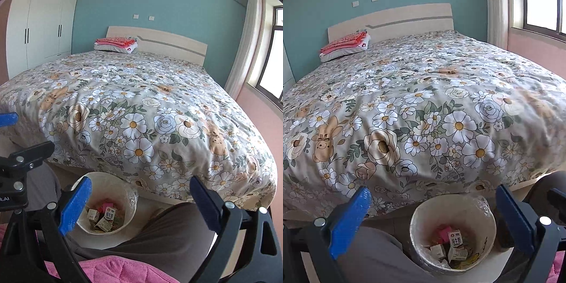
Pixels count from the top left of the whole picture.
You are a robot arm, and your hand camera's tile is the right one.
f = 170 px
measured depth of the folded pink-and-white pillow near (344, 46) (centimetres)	154.4
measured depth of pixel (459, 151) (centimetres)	35.3
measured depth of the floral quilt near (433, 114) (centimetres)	37.7
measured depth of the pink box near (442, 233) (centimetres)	60.7
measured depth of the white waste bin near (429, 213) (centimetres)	52.9
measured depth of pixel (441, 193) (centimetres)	49.3
